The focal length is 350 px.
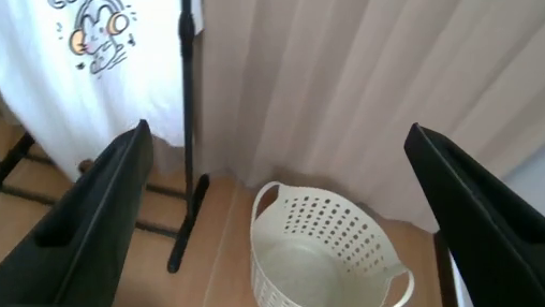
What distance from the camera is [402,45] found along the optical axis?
874 millimetres

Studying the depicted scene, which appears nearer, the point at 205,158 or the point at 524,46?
the point at 524,46

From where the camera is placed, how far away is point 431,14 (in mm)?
797

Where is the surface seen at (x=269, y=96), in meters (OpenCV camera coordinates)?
(-0.008, -0.173, 1.061)

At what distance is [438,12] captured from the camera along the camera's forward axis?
79.3 centimetres

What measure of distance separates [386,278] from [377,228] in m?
0.143

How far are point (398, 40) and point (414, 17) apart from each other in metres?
0.065

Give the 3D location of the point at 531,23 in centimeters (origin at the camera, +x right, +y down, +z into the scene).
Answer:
(56.1, -28.3, 77.8)

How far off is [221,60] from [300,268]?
30.07 inches

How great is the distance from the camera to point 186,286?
112.9cm

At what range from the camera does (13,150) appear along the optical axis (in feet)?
4.181

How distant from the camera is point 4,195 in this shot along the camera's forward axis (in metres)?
1.186

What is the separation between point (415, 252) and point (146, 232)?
1.039 m

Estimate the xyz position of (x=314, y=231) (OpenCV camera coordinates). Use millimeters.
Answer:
(151, 279, 1257)

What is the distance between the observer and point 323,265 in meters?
1.279

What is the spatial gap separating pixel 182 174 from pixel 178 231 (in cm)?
25.8

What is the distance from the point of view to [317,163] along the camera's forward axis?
1.276m

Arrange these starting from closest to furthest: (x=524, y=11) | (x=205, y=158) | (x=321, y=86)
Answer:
(x=524, y=11) < (x=321, y=86) < (x=205, y=158)

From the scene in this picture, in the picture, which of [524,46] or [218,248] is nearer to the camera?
[524,46]

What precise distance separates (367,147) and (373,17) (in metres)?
0.459

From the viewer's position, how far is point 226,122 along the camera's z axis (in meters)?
1.208

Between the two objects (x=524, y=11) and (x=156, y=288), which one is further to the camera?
(x=156, y=288)

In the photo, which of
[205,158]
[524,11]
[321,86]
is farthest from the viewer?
[205,158]
